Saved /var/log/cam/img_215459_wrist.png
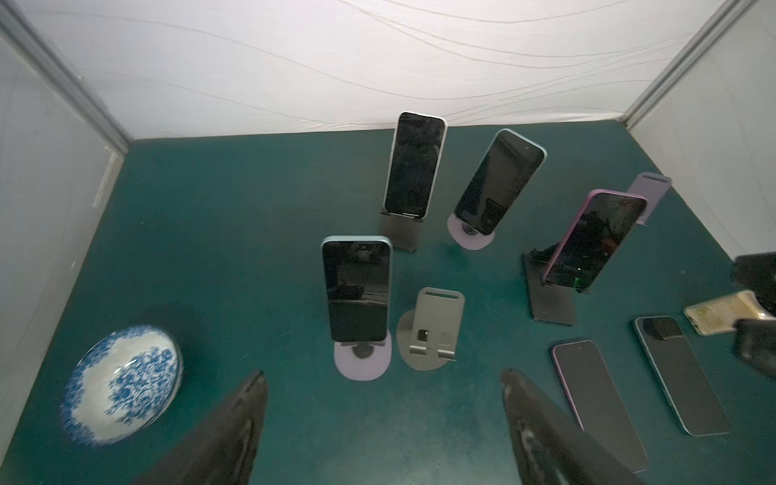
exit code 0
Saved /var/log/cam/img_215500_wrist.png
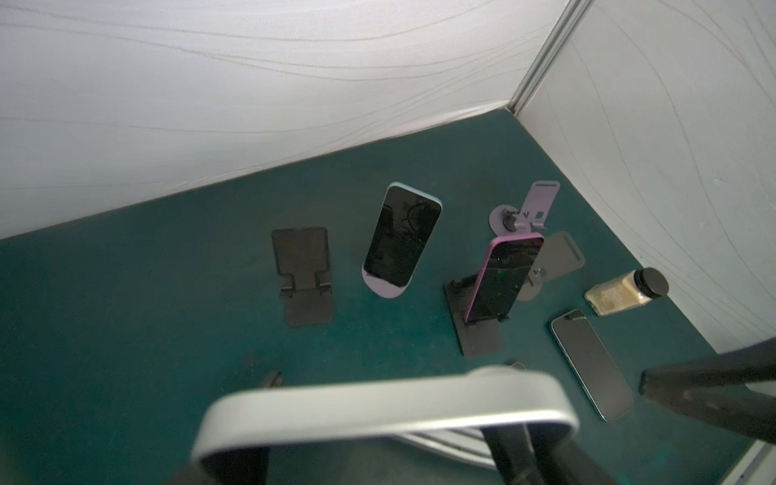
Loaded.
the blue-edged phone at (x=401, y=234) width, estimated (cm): 7
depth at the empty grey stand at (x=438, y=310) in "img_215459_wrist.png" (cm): 34
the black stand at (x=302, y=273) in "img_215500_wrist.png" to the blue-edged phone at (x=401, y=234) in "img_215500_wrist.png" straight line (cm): 14
